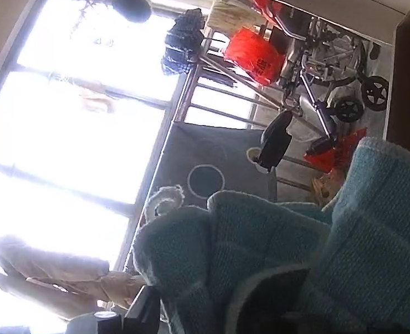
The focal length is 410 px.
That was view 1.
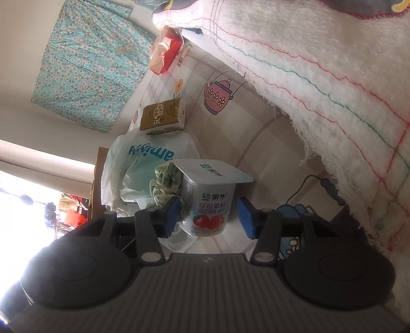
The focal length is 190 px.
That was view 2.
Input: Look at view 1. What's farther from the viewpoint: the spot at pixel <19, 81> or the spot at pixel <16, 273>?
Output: The spot at pixel <19, 81>
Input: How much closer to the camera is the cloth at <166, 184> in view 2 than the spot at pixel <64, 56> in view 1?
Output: 2.7 m
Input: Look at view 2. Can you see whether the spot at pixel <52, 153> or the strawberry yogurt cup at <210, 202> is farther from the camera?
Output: The spot at pixel <52, 153>
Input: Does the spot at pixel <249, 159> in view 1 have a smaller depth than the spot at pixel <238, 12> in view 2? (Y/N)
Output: N
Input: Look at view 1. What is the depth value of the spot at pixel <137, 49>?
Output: About 2.9 m
